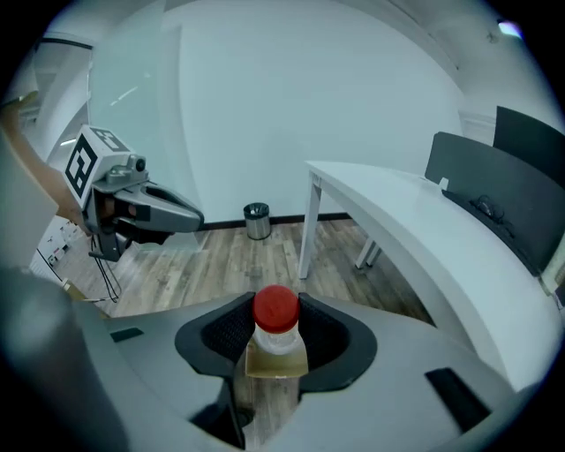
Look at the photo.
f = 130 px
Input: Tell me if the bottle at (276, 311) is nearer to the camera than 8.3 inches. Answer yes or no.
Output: yes
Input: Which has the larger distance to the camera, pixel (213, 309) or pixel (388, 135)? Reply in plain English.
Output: It's pixel (388, 135).
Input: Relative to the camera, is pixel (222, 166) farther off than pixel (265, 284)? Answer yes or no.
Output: yes
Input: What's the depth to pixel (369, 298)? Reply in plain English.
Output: The depth is 29.6 inches.
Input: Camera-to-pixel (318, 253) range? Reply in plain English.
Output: 44.3 inches.
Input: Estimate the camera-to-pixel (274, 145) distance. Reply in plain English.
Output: Roughly 41.4 inches.
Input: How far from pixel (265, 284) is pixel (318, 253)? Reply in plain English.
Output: approx 20.5 inches
